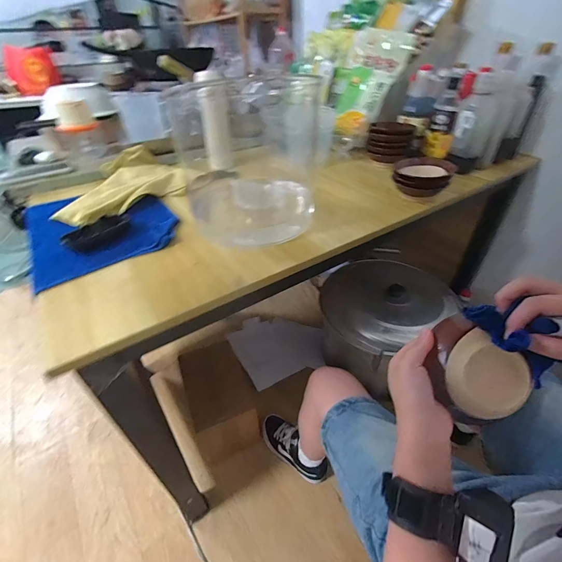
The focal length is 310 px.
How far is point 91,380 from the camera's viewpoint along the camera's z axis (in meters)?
0.40

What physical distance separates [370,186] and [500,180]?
329mm

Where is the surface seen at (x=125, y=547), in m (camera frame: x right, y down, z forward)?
(-0.392, 0.671, 0.769)

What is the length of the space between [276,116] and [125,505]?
111.8 centimetres

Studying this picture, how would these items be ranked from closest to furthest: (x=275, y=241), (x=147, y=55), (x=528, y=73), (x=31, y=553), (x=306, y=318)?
(x=275, y=241), (x=528, y=73), (x=31, y=553), (x=147, y=55), (x=306, y=318)

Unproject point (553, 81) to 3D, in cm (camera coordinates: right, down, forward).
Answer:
(64.3, -47.0, 72.2)

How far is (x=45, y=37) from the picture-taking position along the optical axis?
193.7cm

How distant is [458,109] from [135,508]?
4.279ft

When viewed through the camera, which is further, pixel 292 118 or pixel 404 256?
pixel 404 256

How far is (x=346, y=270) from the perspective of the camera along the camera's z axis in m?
1.05

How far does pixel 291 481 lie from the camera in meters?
0.86

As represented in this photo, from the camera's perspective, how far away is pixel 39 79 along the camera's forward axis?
6.041 feet

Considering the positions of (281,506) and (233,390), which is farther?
(233,390)

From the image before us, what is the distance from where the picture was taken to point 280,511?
813mm

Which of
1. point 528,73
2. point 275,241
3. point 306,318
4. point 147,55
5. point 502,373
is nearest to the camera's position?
point 502,373

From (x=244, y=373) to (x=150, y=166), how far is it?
726 mm

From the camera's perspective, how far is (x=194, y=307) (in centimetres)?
41.9

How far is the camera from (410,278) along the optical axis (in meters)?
1.07

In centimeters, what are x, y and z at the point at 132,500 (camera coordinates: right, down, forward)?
(-40.5, 60.0, 83.8)

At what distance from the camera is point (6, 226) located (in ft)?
5.40

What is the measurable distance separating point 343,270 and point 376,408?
596 millimetres

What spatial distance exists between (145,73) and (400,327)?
1152mm

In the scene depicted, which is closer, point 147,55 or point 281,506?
point 281,506
